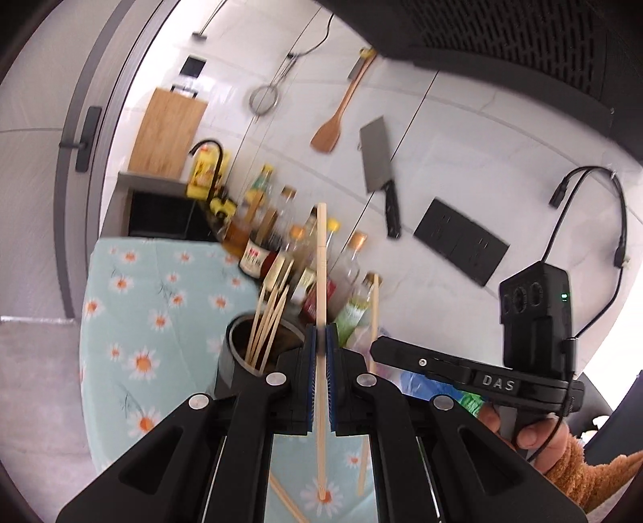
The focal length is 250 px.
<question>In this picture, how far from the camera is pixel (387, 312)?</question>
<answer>50 cm.</answer>
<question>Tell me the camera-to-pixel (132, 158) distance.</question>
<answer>71 cm.</answer>
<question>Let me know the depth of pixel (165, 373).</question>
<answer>30 cm.</answer>
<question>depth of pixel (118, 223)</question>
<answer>53 cm.</answer>
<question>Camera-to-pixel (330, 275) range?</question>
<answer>54 cm.</answer>
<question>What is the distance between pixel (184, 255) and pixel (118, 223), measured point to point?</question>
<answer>26 cm.</answer>
